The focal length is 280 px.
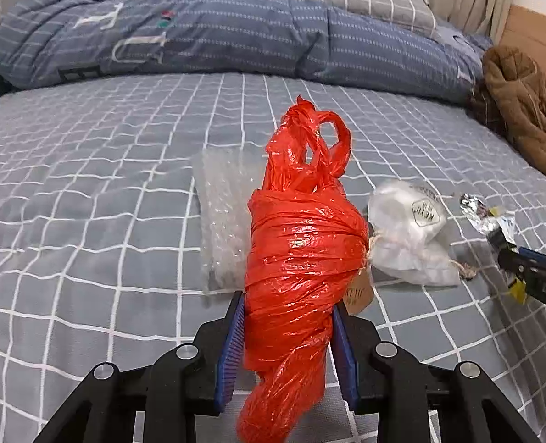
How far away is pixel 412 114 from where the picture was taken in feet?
1.91

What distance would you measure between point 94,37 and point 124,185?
1.953 feet

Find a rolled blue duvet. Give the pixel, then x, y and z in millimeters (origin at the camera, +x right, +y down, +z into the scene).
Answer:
[219,41], at (-128, -417, 552)

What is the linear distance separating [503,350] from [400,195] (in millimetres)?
169

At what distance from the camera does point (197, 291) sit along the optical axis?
191mm

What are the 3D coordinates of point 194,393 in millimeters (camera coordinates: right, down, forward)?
(-21, 44, 61)

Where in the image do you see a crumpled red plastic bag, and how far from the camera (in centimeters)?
[302, 252], 10.3 centimeters

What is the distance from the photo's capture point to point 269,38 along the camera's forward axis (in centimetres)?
55.9

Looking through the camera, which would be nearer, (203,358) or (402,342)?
(203,358)

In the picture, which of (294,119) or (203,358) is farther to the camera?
(294,119)

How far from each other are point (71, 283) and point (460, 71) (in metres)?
1.04

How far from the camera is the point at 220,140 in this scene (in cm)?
35.7

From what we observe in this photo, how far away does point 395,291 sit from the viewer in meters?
0.21

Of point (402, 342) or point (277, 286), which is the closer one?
point (277, 286)

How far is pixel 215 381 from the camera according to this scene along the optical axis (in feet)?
0.21

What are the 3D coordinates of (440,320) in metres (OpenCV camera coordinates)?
(0.133, 0.078, 0.186)

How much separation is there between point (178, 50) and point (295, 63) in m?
0.29

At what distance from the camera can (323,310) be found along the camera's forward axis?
10.0cm

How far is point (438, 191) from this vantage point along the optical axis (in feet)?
1.05

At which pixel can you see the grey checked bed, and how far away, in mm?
(58,207), 225 mm
